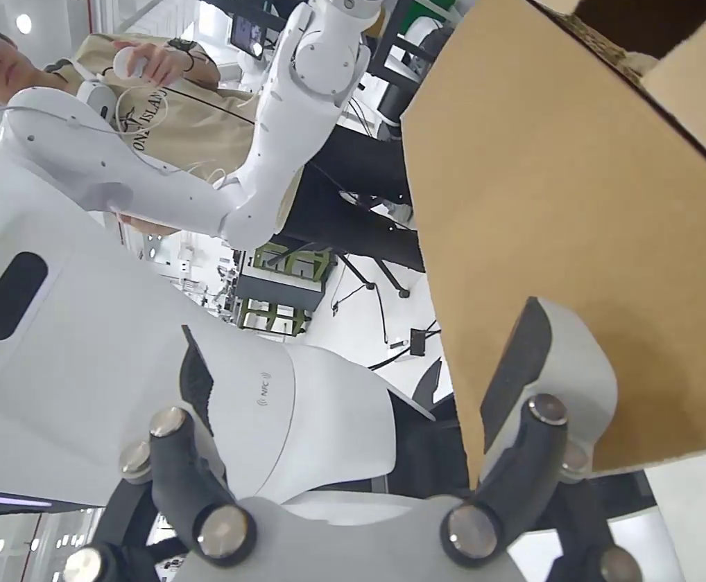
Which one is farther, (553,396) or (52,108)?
(52,108)

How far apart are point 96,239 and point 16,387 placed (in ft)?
0.42

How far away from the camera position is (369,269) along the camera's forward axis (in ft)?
7.24

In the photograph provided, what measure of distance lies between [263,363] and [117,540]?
12.42 inches

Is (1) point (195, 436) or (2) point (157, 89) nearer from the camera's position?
(1) point (195, 436)

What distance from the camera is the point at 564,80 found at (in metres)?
0.14

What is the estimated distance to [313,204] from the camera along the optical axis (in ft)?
2.92

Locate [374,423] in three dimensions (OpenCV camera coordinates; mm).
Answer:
(28, 189, 460)

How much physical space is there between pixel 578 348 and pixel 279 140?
482 millimetres

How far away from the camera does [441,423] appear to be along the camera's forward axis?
2.255 ft

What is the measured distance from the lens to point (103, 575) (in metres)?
0.06

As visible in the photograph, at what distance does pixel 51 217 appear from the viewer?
0.25m

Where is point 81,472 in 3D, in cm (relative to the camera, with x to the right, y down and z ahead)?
(-20.4, 13.7, 24.6)

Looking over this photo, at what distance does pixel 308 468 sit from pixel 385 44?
75.6 cm

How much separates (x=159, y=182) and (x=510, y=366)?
516mm

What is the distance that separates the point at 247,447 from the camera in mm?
334

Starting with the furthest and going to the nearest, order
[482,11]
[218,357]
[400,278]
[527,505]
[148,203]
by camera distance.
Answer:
[400,278]
[148,203]
[218,357]
[482,11]
[527,505]

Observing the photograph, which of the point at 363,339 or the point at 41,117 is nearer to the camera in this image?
the point at 41,117

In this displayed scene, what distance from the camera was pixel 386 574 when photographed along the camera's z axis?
0.05 meters

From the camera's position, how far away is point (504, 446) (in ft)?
0.23

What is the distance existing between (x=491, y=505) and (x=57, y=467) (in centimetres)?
30.8

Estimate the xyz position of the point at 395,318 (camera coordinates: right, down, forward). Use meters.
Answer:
(0.220, 0.176, 1.802)

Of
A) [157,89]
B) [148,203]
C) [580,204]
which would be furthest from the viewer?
[157,89]
